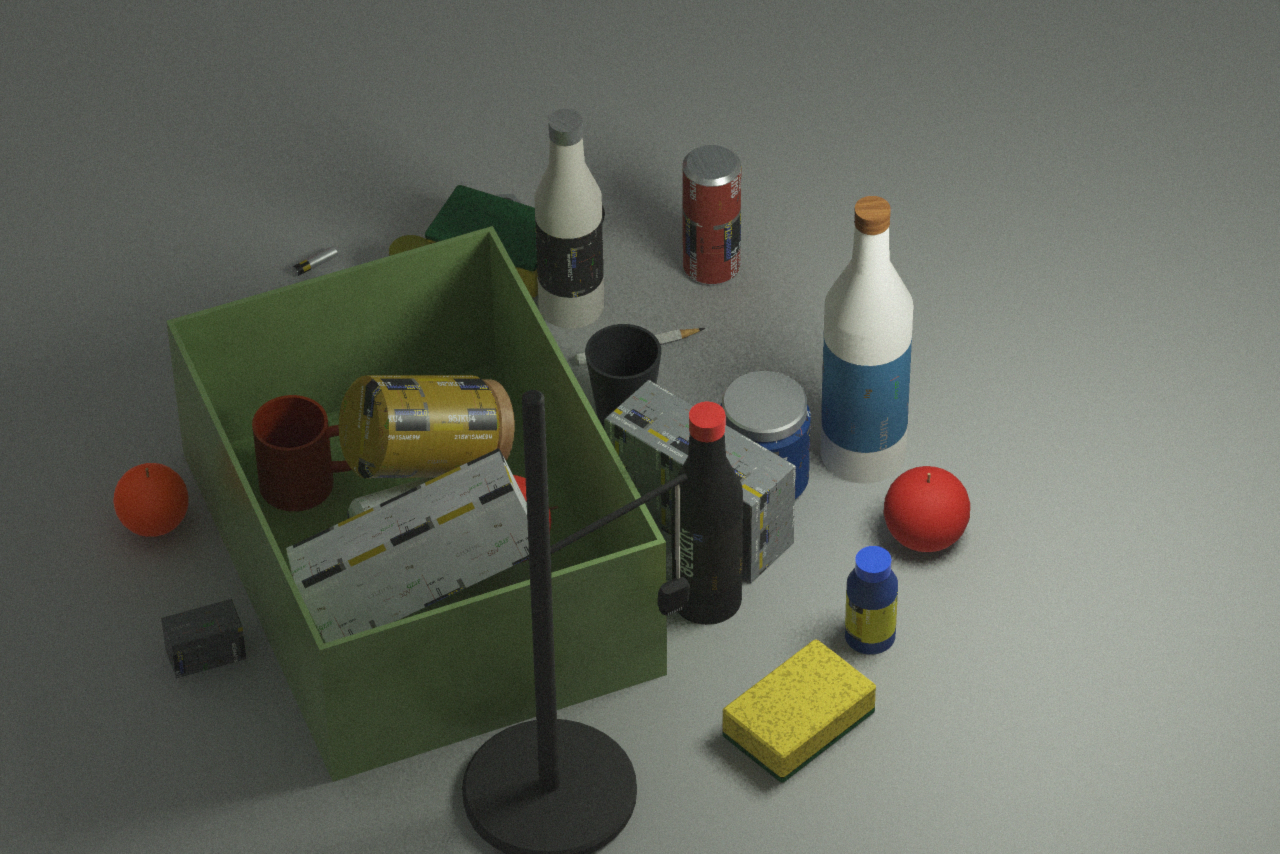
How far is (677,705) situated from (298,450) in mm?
402

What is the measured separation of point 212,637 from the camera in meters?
3.71

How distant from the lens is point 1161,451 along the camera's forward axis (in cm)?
389.6

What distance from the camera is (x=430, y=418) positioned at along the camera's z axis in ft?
12.12

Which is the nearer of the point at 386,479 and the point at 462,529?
the point at 462,529

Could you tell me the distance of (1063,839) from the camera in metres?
3.60

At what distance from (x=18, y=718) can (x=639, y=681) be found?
52.4 centimetres

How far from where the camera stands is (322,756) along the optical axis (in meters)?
3.67

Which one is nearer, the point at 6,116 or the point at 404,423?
the point at 404,423

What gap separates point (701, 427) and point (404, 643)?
30.1 centimetres

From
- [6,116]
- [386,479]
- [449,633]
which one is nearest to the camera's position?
[449,633]

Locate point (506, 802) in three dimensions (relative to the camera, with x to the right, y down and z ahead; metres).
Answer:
(-0.110, 0.309, 3.618)

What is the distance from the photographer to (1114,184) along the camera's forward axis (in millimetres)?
4127

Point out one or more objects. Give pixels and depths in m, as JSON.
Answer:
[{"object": "cup", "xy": [620, 364], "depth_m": 3.915}]

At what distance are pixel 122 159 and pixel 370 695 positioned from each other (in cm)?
79.0

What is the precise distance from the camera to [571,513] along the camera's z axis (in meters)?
3.85

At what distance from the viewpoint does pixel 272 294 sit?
12.474 ft

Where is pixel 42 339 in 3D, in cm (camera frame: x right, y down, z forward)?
(-54.4, -8.0, 400.5)
